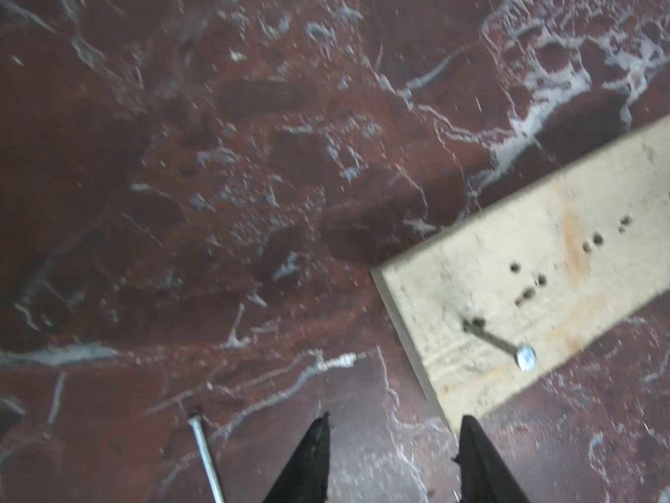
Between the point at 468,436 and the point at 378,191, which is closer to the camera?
the point at 468,436

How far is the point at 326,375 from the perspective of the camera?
0.19 metres

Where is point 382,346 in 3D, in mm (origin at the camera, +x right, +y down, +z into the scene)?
(28, 50, 193)

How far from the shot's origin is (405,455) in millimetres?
192

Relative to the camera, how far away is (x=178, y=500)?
0.19 m

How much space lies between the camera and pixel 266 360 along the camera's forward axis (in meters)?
0.19

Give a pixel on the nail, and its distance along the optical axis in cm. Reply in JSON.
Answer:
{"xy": [497, 342], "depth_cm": 12.8}

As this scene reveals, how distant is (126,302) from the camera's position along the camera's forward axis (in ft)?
0.62

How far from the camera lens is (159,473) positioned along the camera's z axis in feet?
0.62

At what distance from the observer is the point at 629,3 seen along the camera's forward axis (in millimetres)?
207

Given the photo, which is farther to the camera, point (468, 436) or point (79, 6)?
point (79, 6)

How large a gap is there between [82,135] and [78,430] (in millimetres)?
133

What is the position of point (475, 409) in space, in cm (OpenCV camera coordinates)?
(6.6, 6.9, 15.5)

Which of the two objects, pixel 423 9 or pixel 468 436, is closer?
pixel 468 436

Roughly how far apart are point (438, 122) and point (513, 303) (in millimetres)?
109

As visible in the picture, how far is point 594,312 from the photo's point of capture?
0.519ft

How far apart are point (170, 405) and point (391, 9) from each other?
239mm

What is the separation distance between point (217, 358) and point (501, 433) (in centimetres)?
16.5
